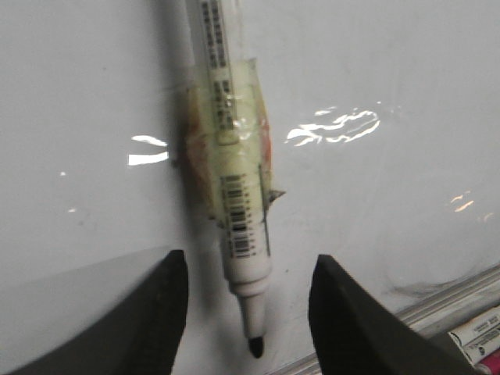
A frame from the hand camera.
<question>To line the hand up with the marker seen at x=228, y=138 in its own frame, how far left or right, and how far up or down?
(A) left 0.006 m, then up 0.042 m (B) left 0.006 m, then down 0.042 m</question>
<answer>(A)</answer>
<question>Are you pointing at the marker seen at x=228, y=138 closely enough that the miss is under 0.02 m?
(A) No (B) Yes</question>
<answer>(A)</answer>
